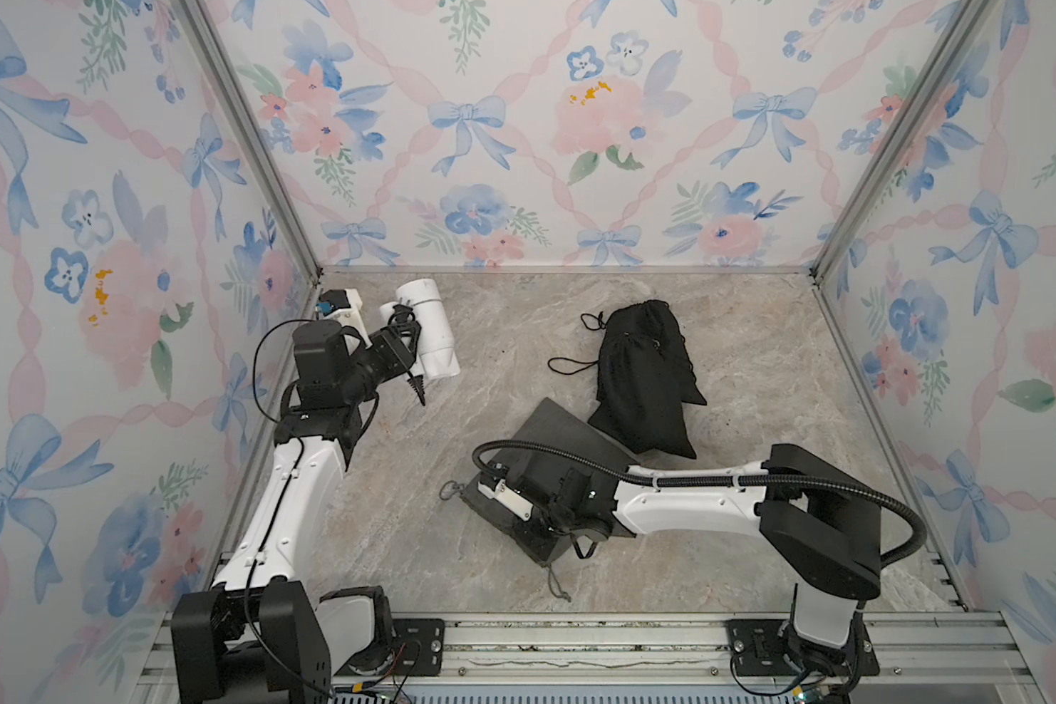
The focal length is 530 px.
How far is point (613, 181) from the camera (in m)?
1.080
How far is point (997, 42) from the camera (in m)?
0.797
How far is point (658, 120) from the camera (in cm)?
98.6
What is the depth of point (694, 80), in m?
0.932
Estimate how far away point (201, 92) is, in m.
0.869
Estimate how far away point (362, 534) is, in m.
0.860
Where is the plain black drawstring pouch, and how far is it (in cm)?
(660, 327), 102.6 cm
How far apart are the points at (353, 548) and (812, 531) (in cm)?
68.0
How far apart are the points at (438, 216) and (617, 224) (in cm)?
39.1
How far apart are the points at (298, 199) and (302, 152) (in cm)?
12.1
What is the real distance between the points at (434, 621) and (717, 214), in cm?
94.0
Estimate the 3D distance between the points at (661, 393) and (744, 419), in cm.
19.5
